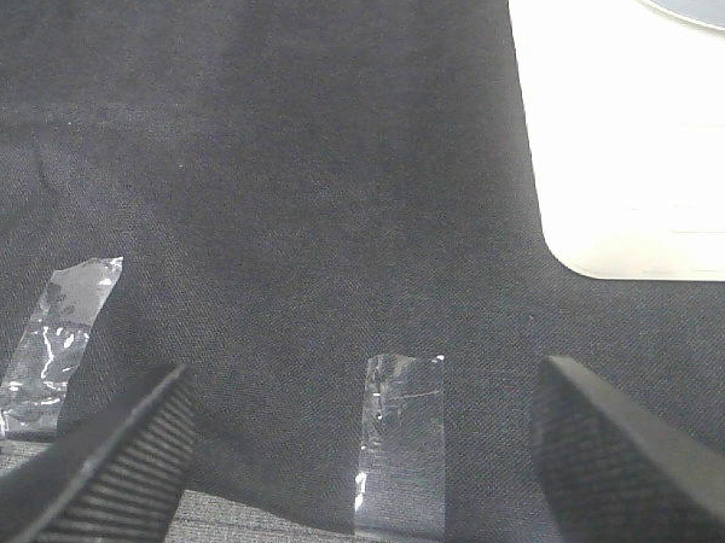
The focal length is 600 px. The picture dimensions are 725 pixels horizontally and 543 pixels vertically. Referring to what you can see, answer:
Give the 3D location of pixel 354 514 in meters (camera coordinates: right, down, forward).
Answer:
(-0.004, 0.121, 0.309)

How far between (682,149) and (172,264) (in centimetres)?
29.2

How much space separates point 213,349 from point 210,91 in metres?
0.22

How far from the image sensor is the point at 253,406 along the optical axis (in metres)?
0.34

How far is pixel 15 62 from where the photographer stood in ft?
1.62

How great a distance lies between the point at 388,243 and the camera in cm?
39.0

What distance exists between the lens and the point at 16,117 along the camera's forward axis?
1.513 feet

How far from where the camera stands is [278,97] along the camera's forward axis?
18.22 inches

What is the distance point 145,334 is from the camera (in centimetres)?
36.1

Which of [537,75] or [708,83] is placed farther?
[537,75]

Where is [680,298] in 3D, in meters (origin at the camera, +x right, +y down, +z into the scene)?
(0.186, 0.016, 0.358)

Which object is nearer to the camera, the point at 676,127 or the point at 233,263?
the point at 676,127

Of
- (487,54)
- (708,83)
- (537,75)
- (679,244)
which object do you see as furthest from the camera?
(487,54)

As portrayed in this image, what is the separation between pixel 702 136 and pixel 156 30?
433 mm

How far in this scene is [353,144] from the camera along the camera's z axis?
1.429 ft

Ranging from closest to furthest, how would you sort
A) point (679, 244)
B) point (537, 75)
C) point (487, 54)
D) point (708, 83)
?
point (708, 83) → point (679, 244) → point (537, 75) → point (487, 54)

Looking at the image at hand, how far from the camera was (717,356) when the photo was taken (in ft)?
1.11

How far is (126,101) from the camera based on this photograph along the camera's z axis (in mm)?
466

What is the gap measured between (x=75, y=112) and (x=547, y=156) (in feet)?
1.15

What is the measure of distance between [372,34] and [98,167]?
241mm

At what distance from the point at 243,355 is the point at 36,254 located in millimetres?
161

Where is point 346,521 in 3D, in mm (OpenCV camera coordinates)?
(-8, 125, 309)

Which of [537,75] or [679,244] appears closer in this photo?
[679,244]
